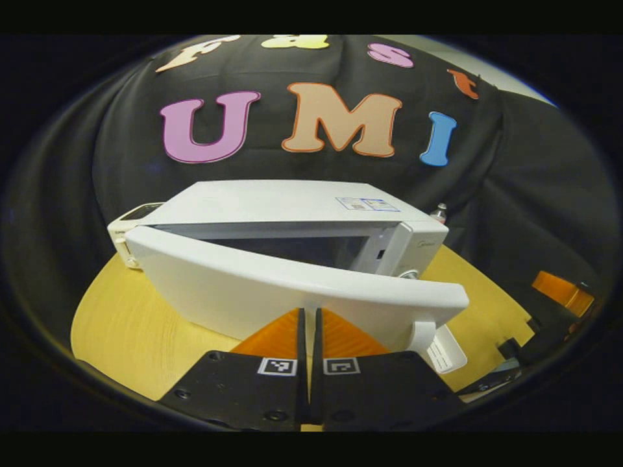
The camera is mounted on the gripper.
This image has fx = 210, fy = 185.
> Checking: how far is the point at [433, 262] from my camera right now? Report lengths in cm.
About 55.5 cm.
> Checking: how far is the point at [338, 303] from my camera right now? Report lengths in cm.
About 14.3 cm.
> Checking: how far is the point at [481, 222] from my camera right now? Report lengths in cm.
About 71.8 cm.
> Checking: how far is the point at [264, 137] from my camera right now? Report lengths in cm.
About 49.5 cm.
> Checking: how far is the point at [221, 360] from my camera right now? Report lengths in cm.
About 6.8 cm.
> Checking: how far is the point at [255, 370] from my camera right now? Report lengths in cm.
About 6.5 cm.
